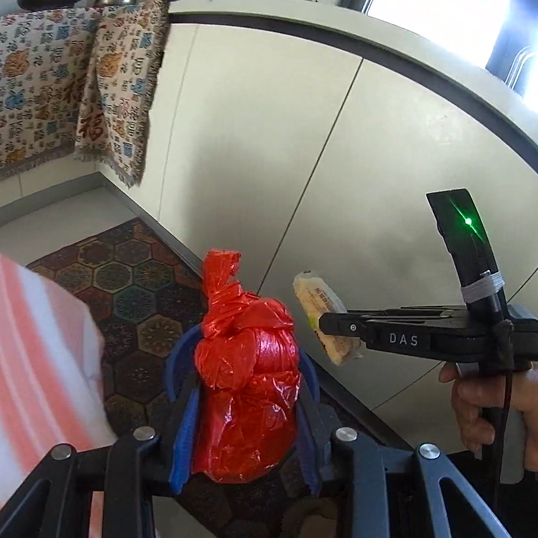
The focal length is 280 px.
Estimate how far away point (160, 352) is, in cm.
66.9
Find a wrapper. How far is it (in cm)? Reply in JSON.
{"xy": [319, 308], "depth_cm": 20.8}
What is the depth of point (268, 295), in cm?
65.7
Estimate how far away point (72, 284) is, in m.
0.718
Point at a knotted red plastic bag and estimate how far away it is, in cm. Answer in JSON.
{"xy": [249, 382], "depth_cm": 10.7}
